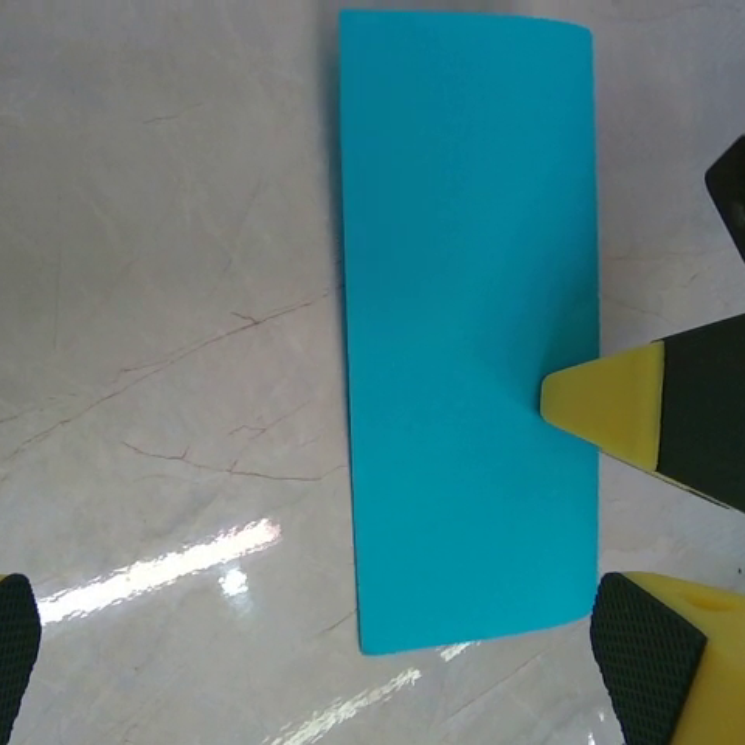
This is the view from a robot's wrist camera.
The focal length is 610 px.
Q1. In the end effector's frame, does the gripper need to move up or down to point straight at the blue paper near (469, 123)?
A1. Up.

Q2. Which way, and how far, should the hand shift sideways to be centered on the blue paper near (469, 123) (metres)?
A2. Right by 0.048 metres.

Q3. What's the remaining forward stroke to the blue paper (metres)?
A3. 0.128 metres.

